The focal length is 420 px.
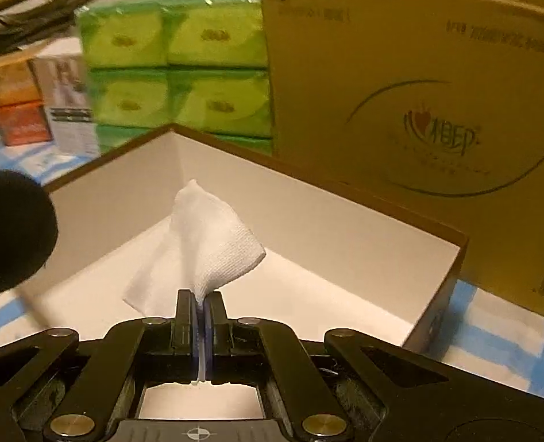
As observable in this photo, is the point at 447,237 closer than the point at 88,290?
Yes

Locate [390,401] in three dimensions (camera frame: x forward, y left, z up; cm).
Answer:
(6.5, -2.1, -3.0)

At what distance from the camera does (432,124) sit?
0.351 meters

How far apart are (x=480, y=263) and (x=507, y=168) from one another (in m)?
0.108

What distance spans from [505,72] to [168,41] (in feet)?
1.241

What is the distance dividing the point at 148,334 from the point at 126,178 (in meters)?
0.391

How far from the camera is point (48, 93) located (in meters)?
0.607

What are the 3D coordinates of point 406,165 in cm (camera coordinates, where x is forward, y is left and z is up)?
(39.1, -12.9, 5.0)

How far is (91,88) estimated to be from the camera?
0.539 m

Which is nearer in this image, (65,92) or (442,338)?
(442,338)

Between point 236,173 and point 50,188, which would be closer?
point 50,188

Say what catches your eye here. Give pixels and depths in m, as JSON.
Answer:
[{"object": "white cloth square", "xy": [204, 249], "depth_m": 0.145}]

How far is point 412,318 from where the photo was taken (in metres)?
0.377

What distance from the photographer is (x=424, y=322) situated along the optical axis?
0.260 meters

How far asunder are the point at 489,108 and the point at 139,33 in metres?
0.408

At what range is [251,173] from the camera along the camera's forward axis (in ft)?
1.395

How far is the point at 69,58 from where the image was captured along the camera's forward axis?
1.824 feet

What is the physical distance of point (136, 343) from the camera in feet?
0.277
